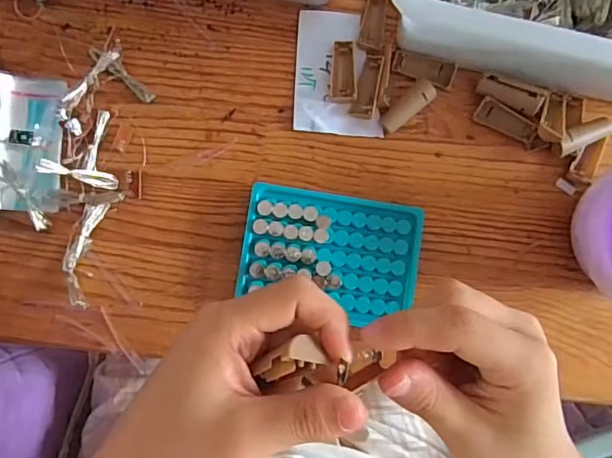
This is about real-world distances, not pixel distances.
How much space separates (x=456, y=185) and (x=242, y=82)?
7.57 inches

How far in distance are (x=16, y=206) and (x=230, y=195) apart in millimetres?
156

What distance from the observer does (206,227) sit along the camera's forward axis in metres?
0.408

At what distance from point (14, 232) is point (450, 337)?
1.110ft

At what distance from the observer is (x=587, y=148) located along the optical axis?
42.3cm

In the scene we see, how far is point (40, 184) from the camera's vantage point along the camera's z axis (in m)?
0.399

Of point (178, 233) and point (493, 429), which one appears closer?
point (493, 429)

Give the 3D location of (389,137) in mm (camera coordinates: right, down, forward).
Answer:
(67, -74, 417)

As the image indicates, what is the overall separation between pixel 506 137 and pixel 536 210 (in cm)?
6.4

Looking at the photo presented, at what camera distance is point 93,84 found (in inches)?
15.48

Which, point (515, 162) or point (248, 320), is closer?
point (248, 320)

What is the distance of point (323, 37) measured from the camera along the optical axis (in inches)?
16.39

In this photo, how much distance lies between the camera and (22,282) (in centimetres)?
39.7

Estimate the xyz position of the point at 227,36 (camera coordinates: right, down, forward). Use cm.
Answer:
(-6.3, -15.5, 41.6)

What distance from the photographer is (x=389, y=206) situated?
0.404 metres

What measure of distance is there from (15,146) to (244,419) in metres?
0.295

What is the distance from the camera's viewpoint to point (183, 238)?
40.7 cm

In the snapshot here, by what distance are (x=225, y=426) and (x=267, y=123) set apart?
26.8 cm

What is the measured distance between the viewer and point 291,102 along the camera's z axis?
416mm

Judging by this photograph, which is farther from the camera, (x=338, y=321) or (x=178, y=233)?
(x=178, y=233)

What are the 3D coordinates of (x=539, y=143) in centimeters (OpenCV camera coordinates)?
(18.5, -6.9, 41.4)
